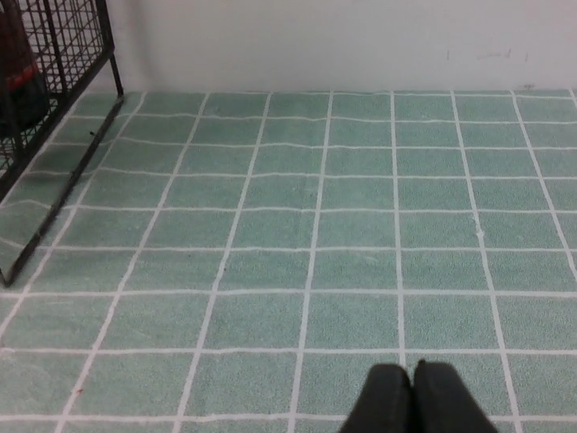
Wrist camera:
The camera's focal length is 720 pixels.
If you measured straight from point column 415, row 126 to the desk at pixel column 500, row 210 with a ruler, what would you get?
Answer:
124 mm
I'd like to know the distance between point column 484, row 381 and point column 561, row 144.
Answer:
245 mm
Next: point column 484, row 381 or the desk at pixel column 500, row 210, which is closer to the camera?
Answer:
point column 484, row 381
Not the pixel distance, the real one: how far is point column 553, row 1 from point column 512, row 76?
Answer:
67 mm
